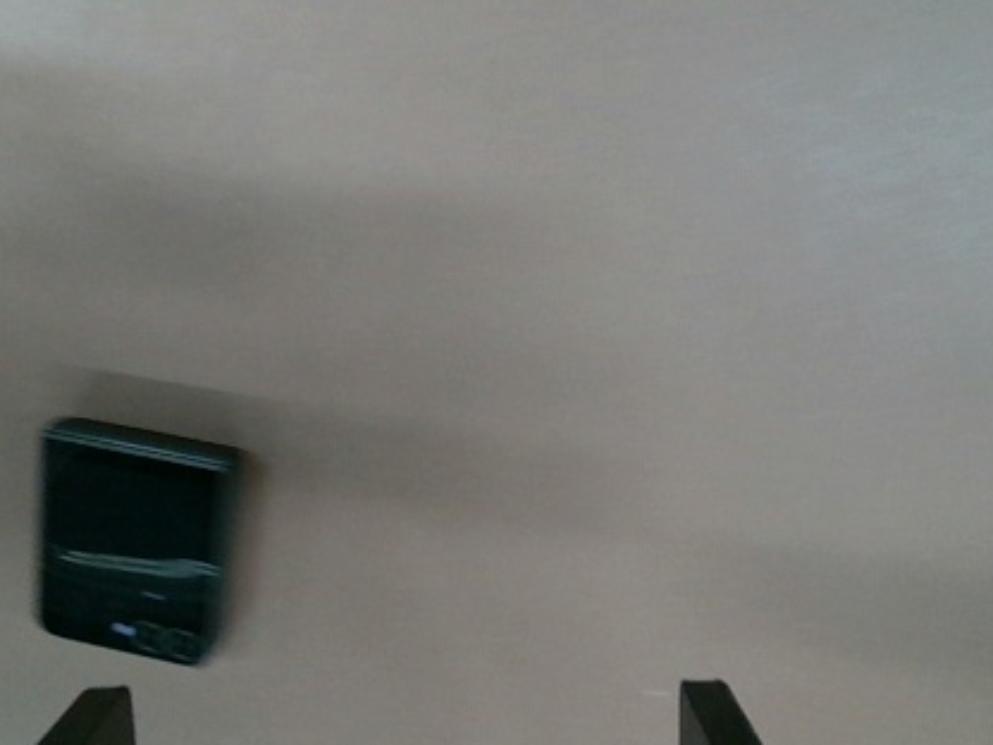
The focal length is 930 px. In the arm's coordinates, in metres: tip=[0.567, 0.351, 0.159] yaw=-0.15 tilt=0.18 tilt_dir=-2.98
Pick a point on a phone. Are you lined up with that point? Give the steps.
Phone: at (134, 540)
Spot straight below the gripper: (515, 455)
Gap right in the image ≈ -0.137 m
Gap up in the image ≈ -0.033 m
Image right, in the arm's axes = (cos(yaw), sin(yaw)) = (cos(-0.15), sin(-0.15)) = (0.989, -0.149)
Image up, in the arm's axes = (-sin(yaw), cos(yaw)) = (0.149, 0.989)
Move = gap right × image right + gap up × image up = -0.137 × (0.989, -0.149) + (-0.033) × (0.149, 0.989) = (-0.140, -0.012) m
Target = tip + move = (0.567, 0.351) + (-0.140, -0.012) = (0.427, 0.339) m
Distance to move = √((-0.140)² + (-0.012)²) = 0.141 m
Lined up (within 0.02 m)? 0.141 ≥ 0.02, so no
